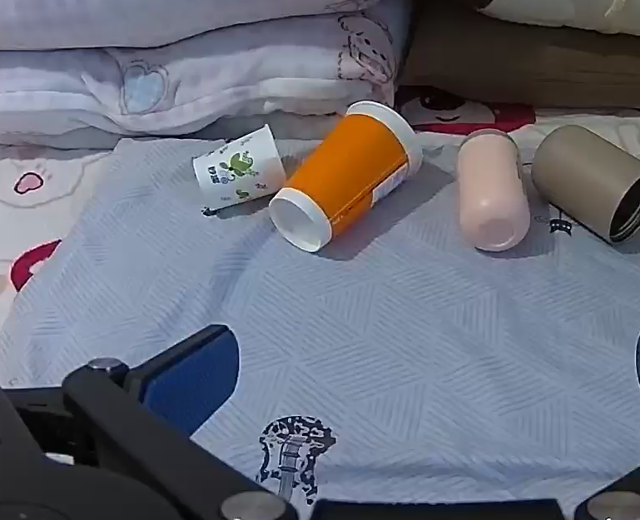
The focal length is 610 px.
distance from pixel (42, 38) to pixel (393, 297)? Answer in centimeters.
About 48.5cm apart.
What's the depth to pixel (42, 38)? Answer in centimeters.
Depth: 62.4cm.
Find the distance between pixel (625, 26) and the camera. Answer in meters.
Pixel (625, 26) sits about 0.605m away.
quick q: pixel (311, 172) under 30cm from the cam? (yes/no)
no
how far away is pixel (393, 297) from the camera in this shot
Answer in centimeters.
It's roughly 49.2cm from the lens.
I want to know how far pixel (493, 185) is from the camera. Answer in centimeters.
Depth: 49.8cm.
